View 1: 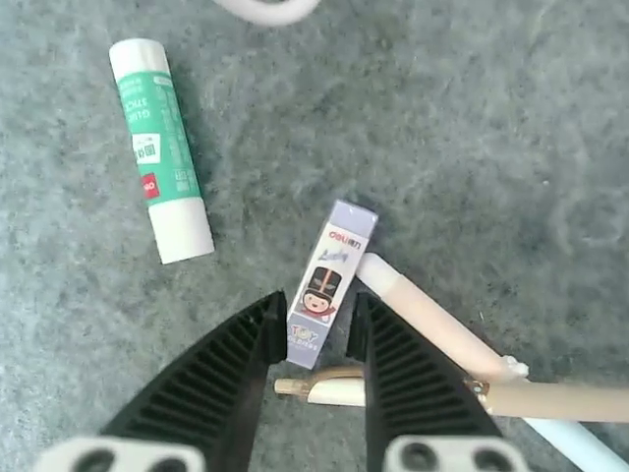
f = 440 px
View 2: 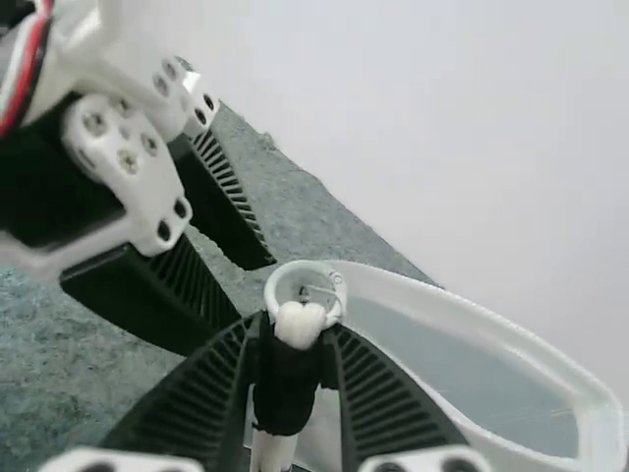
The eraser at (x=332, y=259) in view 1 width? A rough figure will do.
16mm
